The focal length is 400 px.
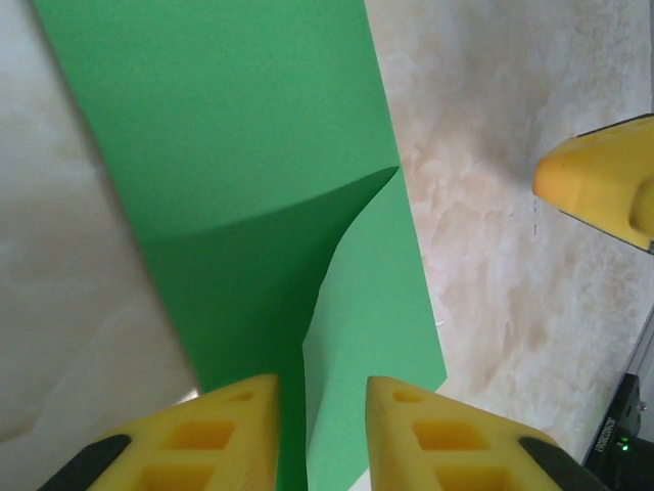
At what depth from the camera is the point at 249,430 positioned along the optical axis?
67 mm

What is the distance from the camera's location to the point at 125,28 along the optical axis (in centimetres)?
8.5

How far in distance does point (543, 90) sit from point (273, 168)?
0.201 metres

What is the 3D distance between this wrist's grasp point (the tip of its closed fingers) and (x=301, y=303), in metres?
0.033

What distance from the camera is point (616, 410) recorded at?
0.373 m

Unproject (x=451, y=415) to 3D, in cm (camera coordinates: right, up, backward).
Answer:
(2.4, -3.0, -7.2)

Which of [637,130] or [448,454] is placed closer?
[448,454]

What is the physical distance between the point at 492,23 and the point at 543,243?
130 millimetres

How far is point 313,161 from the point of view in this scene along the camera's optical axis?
0.121 m

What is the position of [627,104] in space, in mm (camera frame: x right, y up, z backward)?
(279, 131, -361)

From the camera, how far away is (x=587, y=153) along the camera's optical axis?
165 mm

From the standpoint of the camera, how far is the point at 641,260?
1.408ft

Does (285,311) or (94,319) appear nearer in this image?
(94,319)

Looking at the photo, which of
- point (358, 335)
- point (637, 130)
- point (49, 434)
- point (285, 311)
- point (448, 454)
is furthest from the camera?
point (637, 130)

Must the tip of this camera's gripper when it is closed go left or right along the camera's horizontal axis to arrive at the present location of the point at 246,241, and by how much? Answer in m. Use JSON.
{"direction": "left", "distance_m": 0.020}

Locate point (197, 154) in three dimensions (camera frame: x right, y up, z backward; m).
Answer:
(-0.030, 0.023, -0.097)

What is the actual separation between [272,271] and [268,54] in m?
0.059

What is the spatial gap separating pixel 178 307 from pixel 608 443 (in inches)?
16.23

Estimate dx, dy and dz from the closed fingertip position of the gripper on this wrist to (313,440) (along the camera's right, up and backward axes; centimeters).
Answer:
(-0.3, -2.7, -3.3)

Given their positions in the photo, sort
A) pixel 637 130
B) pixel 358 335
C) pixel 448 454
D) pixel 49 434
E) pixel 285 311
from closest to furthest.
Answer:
1. pixel 448 454
2. pixel 49 434
3. pixel 285 311
4. pixel 358 335
5. pixel 637 130

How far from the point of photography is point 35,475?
0.079 metres

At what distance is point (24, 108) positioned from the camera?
0.246 ft

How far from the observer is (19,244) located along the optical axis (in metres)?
0.076

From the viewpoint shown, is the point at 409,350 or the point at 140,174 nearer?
the point at 140,174

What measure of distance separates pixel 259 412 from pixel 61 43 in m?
0.081

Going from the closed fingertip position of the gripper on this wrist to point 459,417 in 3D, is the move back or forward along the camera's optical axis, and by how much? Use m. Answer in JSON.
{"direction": "back", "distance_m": 0.022}

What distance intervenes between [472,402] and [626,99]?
33.1 centimetres
